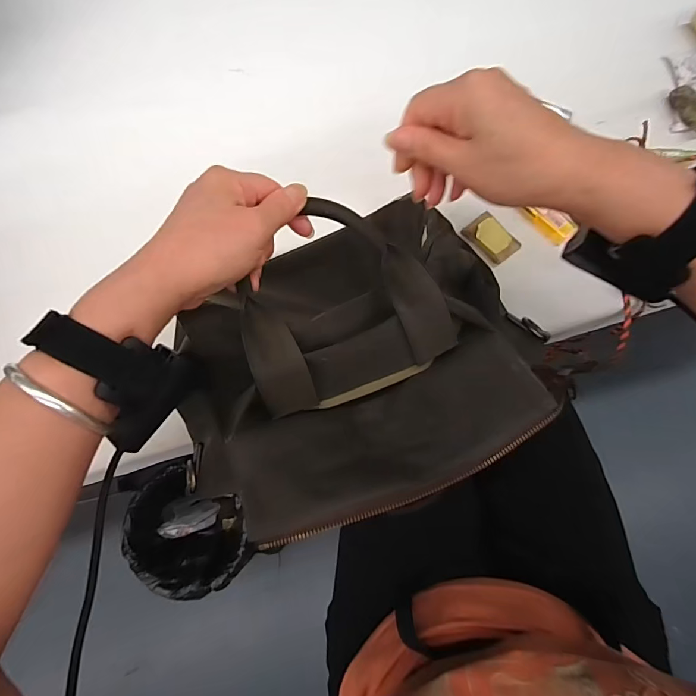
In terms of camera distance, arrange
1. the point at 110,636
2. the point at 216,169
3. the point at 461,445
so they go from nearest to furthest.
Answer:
the point at 216,169, the point at 461,445, the point at 110,636

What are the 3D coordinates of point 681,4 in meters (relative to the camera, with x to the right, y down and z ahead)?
(0.351, -0.361, 0.424)

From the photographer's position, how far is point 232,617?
4.164 ft

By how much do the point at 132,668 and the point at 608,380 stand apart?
1388 mm

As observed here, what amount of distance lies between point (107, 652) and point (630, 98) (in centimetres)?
157.8

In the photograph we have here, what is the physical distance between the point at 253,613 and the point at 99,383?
137.8 cm

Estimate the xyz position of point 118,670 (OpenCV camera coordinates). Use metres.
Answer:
(-0.621, 0.874, 1.093)

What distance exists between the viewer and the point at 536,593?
408mm

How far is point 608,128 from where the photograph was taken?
1.289ft

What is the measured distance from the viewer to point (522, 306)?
0.41 metres

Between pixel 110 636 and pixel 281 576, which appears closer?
pixel 110 636

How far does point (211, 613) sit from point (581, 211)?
4.848ft

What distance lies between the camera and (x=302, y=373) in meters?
0.27

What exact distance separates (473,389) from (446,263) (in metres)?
0.09

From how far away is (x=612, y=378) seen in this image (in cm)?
60.7

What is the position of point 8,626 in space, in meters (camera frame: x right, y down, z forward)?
(-0.161, 0.132, 0.191)

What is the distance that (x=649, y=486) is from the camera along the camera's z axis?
22.14 inches

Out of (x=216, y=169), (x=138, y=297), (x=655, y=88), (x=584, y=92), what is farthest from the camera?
(x=584, y=92)

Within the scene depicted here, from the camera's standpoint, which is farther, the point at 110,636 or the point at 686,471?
the point at 110,636

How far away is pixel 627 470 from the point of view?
59.7cm

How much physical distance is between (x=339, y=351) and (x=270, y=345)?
0.05 m

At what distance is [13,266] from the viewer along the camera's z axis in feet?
1.63
